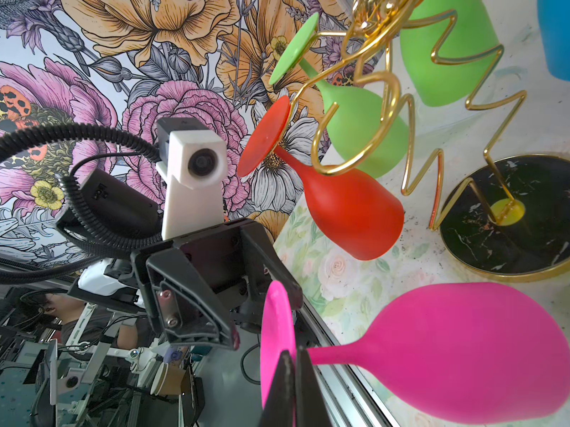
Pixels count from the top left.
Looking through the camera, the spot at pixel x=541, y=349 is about 120 millimetres away.
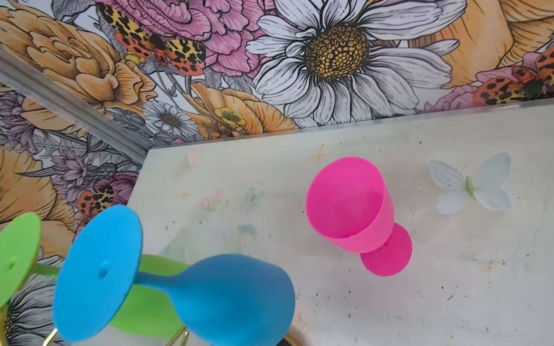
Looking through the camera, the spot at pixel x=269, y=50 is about 472 millimetres away.
